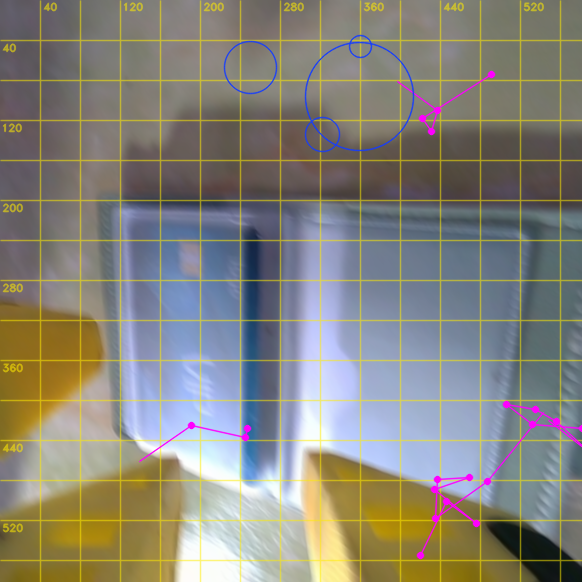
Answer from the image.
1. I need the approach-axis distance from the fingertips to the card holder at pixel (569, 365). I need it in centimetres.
1.8 centimeters
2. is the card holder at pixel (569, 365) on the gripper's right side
Yes
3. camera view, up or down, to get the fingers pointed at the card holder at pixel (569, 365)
Up
